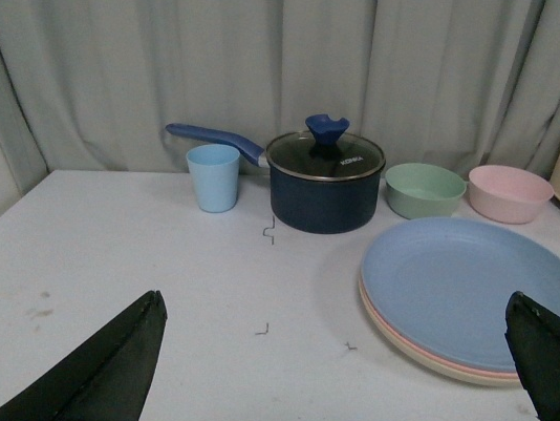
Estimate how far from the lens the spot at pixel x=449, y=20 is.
55.8cm

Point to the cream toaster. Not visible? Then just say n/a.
n/a

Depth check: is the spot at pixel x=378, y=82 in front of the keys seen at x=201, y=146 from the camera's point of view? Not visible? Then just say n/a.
n/a

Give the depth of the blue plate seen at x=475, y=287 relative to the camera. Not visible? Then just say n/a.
47.3cm

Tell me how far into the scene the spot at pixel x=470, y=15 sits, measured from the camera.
56.5cm

